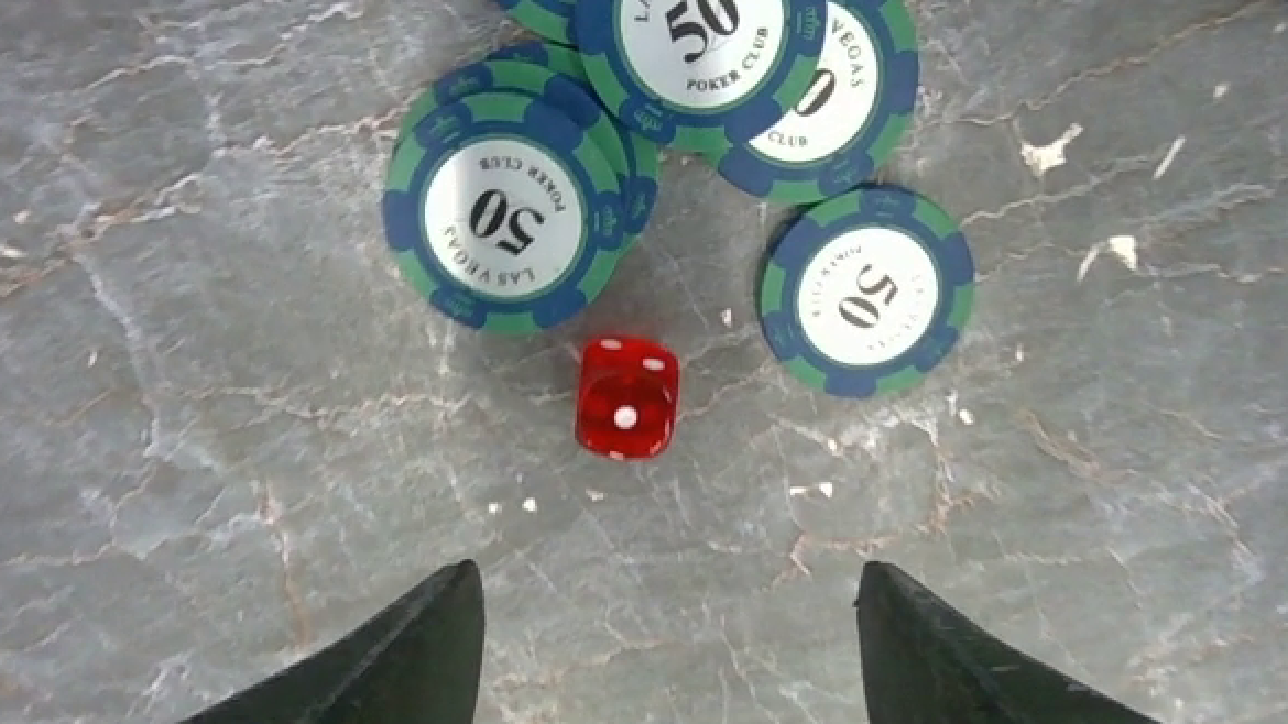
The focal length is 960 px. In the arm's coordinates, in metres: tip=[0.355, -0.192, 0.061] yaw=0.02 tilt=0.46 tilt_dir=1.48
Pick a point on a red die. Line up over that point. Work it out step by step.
Red die: pixel (624, 388)
Going straight down, the gripper lands at: (658, 466)
Gap right in the picture ≈ -0.007 m
Gap up in the picture ≈ 0.022 m
Picture right, in the arm's axes = (cos(yaw), sin(yaw)) = (cos(0.02), sin(0.02)) = (1.000, 0.020)
Picture up, in the arm's axes = (-sin(yaw), cos(yaw)) = (-0.020, 1.000)
Move = gap right × picture right + gap up × picture up = -0.007 × (1.000, 0.020) + 0.022 × (-0.020, 1.000) = (-0.007, 0.022) m
Goal = tip + move = (0.355, -0.192) + (-0.007, 0.022) = (0.348, -0.170) m
Distance to move = √((-0.007)² + 0.022²) = 0.023 m
Lined up before moving (within 0.02 m)? 0.023 ≥ 0.02, so no
